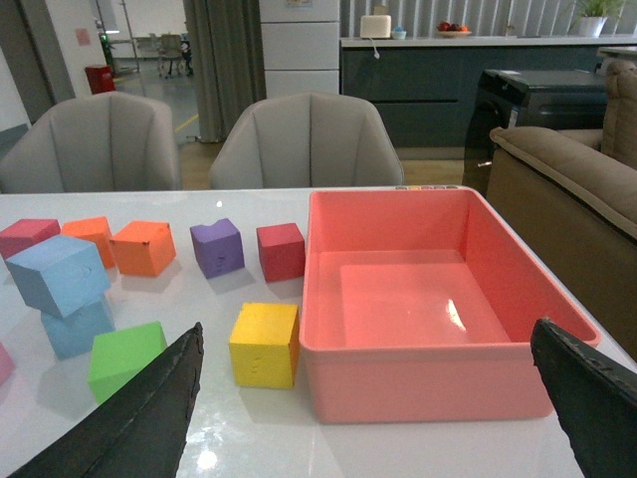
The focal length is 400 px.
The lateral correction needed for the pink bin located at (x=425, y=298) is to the right.
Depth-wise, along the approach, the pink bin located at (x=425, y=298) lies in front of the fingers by 13.6 inches.
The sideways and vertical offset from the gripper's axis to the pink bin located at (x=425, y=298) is 5.2 inches right and 10.1 inches down.
